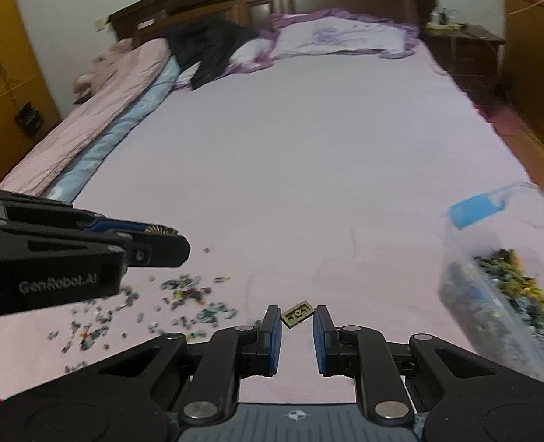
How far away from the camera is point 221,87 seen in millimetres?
1308

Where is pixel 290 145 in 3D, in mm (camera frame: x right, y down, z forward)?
(44, -185, 793)

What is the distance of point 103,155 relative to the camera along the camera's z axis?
1.067m

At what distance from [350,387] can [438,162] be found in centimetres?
51.2

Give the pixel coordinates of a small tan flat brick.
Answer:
(297, 313)

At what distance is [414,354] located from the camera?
0.078m

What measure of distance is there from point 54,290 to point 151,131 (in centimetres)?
117.8

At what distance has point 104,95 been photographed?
132.2cm

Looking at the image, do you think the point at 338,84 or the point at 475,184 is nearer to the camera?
the point at 475,184

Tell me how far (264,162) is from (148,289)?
1.295ft

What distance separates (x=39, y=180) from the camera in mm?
825

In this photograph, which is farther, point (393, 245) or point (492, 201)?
point (393, 245)

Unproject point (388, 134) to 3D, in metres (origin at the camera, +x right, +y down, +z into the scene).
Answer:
(0.283, -0.216, 0.750)

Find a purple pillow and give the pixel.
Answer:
(338, 37)

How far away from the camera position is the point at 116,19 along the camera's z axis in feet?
5.709

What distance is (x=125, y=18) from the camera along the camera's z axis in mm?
1735

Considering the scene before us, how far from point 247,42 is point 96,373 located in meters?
1.686

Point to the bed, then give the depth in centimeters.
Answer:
(303, 151), 76.1 centimeters

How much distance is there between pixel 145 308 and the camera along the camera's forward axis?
506 millimetres

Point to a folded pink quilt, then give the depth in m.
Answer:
[89, 124], 1.072 m

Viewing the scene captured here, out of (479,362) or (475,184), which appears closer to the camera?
(479,362)
